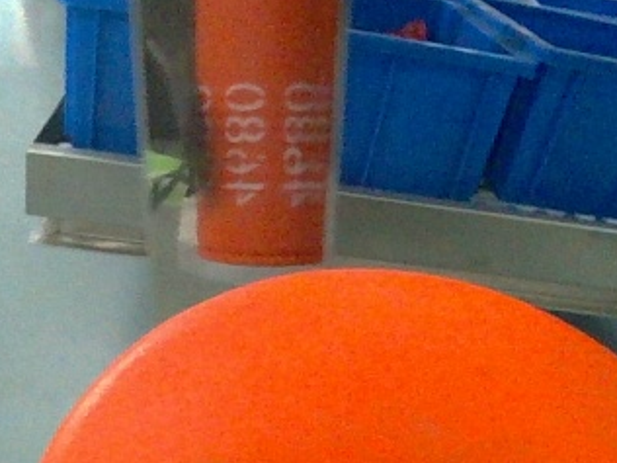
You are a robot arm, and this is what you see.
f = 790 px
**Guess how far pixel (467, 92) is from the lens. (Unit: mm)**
839 millimetres

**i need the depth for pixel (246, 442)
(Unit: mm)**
70 millimetres

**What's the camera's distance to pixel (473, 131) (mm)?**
860 millimetres

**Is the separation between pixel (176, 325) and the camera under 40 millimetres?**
no

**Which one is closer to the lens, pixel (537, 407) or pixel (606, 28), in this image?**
pixel (537, 407)

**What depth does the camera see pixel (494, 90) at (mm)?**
840 millimetres

